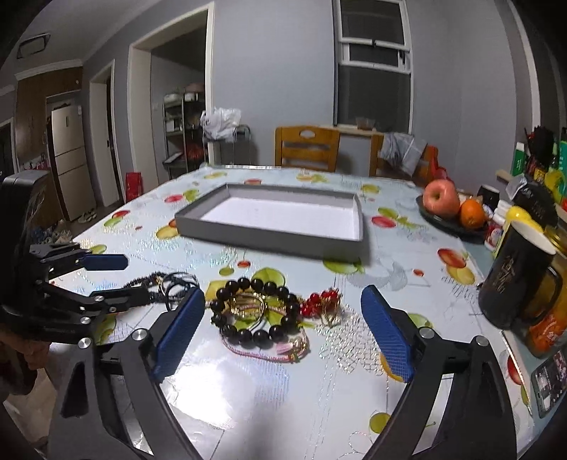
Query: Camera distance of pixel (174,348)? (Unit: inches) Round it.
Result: 3 in
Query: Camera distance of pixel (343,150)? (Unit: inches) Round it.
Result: 53 in
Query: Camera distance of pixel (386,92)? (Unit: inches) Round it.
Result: 44 in
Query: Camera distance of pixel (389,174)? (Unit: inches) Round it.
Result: 46 in
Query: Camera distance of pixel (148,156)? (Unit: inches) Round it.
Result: 85 in
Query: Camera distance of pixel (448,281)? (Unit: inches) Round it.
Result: 9 in
